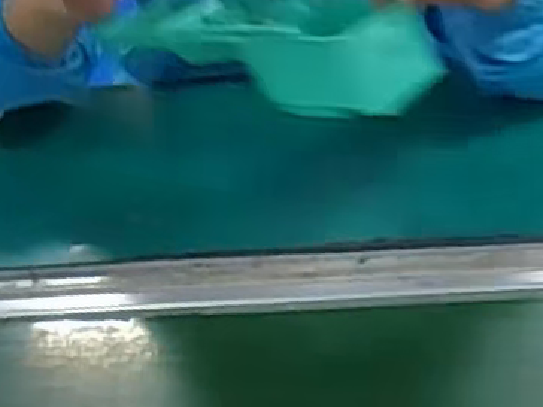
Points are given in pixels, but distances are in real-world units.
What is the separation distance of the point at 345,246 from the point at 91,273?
6.08 inches

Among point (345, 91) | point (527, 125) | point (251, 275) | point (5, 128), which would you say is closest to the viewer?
point (345, 91)

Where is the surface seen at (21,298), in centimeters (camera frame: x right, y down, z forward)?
(-14.6, 5.7, 58.9)

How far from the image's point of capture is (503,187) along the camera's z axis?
0.726m

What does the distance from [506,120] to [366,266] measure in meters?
0.232

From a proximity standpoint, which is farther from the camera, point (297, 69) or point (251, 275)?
point (251, 275)

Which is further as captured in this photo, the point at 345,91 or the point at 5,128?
the point at 5,128

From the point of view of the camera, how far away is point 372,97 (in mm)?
503

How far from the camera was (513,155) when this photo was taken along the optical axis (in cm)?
72.9

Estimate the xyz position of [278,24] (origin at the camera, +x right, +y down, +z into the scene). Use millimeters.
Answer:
(5, -107, 592)

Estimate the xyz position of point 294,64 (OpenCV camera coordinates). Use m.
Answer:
(0.013, -0.073, 0.514)

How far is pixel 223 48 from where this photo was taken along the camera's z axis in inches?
21.79

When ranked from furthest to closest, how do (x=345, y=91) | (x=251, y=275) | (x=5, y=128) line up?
(x=5, y=128) → (x=251, y=275) → (x=345, y=91)

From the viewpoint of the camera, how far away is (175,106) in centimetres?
87.7

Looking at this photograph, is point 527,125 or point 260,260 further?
point 527,125

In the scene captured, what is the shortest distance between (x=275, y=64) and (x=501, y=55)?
0.628 feet

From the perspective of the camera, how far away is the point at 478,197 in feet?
2.379

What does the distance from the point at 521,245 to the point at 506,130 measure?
7.83 inches

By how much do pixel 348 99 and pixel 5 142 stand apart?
0.392 meters

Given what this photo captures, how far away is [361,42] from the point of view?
1.697 feet

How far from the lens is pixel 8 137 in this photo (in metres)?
0.810

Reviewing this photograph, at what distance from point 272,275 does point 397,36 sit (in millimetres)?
154

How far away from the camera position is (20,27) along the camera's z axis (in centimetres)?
69.4
